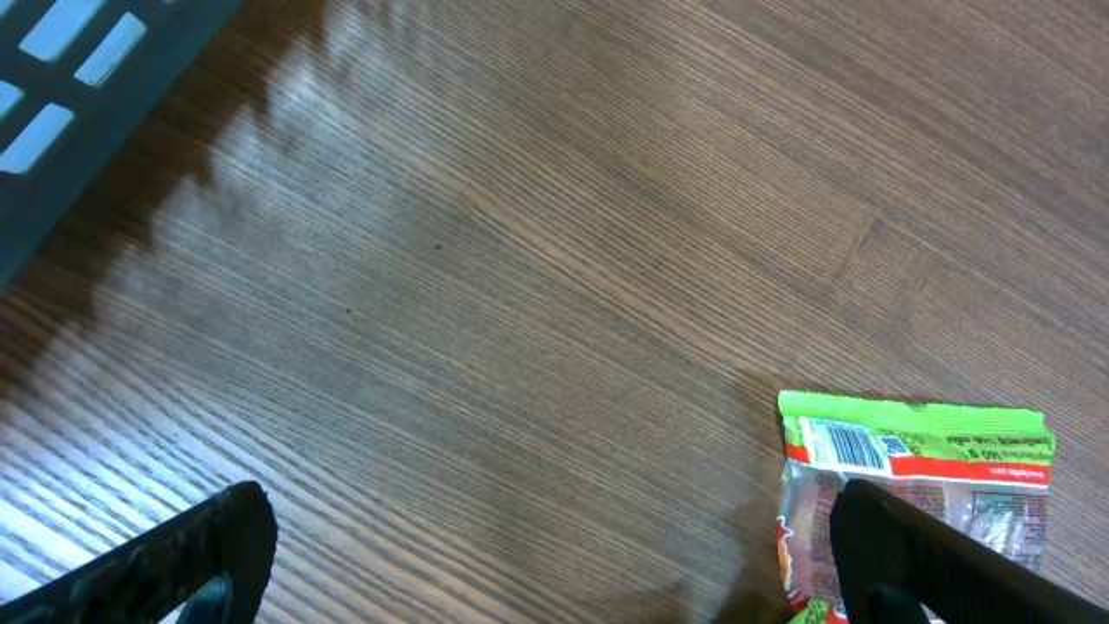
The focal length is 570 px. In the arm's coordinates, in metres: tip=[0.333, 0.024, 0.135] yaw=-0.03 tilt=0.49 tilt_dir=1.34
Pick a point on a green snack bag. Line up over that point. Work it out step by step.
Green snack bag: pixel (957, 456)
Where the gripper would land: (517, 400)
Gap right in the picture ≈ 0.207 m
Gap up in the picture ≈ -0.028 m
Picture right, in the arm's axes = (cos(yaw), sin(yaw)) = (cos(-0.03), sin(-0.03)) = (1.000, -0.030)
Picture up, in the arm's axes = (-sin(yaw), cos(yaw)) = (0.030, 1.000)
Move = gap right × picture right + gap up × picture up = 0.207 × (1.000, -0.030) + (-0.028) × (0.030, 1.000) = (0.206, -0.034) m
New position = tip + move = (0.333, 0.024) + (0.206, -0.034) = (0.539, -0.010) m
Length of the move = √(0.206² + (-0.034)²) = 0.209 m
Lined up to begin with (within 0.02 m)? 0.209 ≥ 0.02, so no
